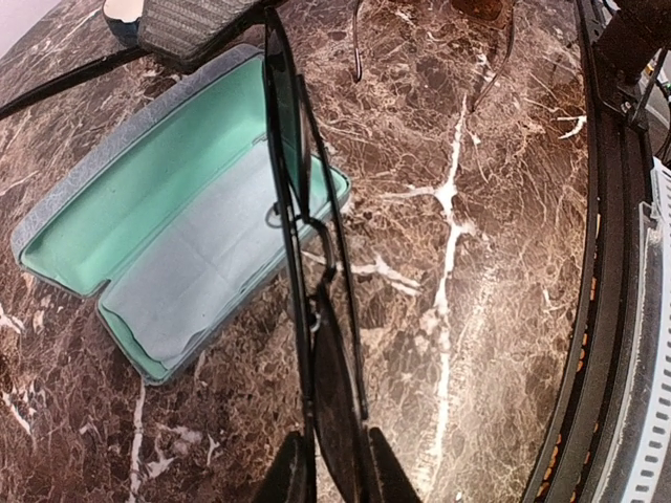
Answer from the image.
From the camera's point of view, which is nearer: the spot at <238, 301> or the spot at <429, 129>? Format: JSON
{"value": "spot at <238, 301>"}

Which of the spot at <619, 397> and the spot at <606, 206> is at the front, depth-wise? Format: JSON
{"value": "spot at <619, 397>"}

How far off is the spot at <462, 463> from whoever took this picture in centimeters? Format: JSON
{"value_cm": 16.6}

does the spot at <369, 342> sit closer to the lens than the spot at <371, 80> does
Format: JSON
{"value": true}

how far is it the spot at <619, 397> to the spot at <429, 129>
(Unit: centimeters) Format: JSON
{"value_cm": 23.4}

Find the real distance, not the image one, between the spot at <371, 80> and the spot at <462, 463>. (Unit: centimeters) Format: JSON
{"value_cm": 27.2}

